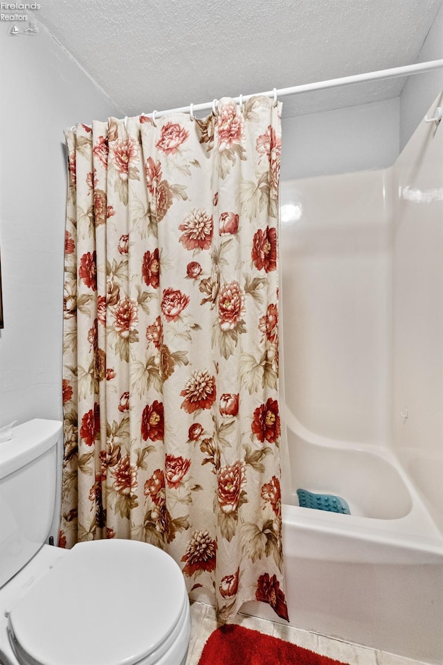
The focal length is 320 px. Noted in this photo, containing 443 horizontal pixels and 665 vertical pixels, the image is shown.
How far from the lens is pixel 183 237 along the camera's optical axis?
125cm

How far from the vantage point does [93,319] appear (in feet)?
4.40

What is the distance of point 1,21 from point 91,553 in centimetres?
177

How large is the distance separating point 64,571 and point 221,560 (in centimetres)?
55

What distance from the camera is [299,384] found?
1.99m

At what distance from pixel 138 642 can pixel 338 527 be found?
745 millimetres

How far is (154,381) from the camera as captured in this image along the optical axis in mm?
1313

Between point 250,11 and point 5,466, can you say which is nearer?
point 5,466

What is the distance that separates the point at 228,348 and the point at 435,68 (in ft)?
3.71

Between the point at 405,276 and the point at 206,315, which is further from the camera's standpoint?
the point at 405,276

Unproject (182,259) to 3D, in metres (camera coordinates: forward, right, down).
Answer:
(1.26, -0.15, -0.29)

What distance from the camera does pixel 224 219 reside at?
1.18 metres

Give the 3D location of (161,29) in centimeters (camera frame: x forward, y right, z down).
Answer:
(122, -23, -115)

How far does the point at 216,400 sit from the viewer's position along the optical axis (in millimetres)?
1266

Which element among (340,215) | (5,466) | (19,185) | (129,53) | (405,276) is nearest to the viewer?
(5,466)

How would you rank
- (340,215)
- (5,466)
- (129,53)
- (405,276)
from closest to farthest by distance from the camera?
(5,466)
(129,53)
(405,276)
(340,215)

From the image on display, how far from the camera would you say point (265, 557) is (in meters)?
1.24

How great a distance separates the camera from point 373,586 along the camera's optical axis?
1149mm

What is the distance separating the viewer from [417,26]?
1.25 metres

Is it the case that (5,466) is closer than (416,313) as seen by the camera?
Yes

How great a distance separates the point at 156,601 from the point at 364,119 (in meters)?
2.34

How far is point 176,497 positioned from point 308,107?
2098 millimetres

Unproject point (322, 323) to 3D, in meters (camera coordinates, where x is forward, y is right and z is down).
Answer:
(1.92, 0.61, -0.06)
